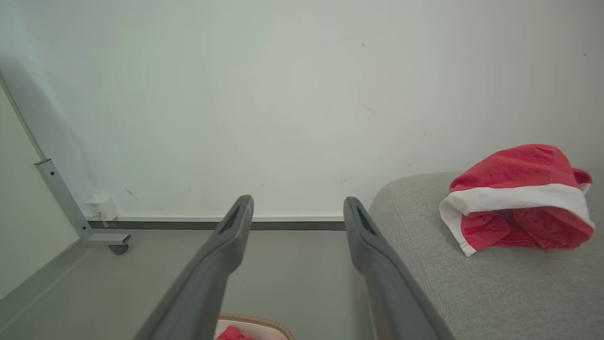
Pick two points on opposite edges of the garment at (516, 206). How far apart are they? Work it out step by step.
Actual size ≈ 11.6 cm
Opposite edges: (512, 148), (519, 246)
Size in pixels = √((519 - 512)² + (246 - 148)²) = 98 px
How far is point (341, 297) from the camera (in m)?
0.624
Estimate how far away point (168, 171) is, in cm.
82.7
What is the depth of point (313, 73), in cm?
61.8
